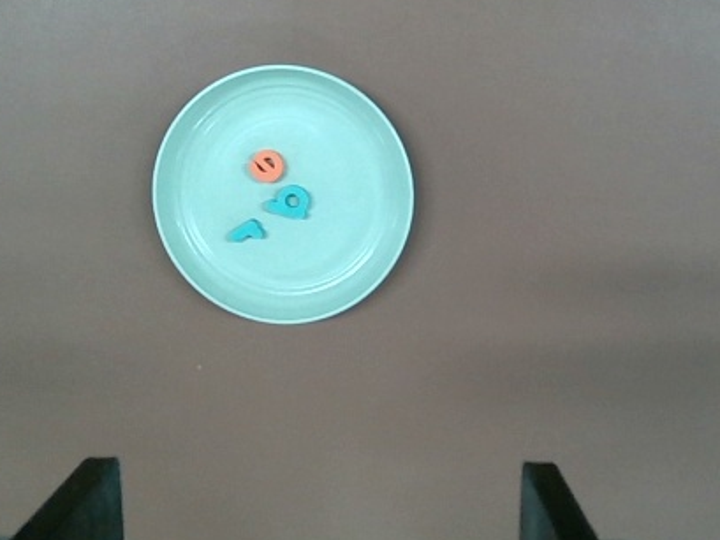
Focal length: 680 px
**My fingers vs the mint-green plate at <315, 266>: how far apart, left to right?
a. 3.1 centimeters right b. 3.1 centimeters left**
b

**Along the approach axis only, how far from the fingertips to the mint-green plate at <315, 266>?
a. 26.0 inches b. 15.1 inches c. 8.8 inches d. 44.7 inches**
b

